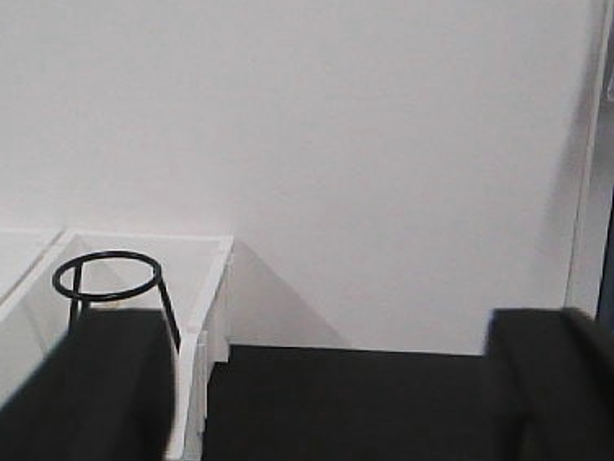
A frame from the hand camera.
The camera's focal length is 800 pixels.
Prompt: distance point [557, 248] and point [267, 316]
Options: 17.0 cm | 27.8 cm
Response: 27.8 cm

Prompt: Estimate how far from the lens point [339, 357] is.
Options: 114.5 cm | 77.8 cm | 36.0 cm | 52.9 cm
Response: 77.8 cm

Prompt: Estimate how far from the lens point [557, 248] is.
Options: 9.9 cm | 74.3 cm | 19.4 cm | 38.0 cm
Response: 74.3 cm

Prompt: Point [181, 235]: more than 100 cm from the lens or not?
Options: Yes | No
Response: No

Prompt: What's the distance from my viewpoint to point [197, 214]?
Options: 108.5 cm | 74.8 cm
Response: 74.8 cm

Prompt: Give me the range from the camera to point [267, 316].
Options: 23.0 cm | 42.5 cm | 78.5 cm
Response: 78.5 cm

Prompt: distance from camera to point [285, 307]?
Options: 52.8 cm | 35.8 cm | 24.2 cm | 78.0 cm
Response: 78.0 cm

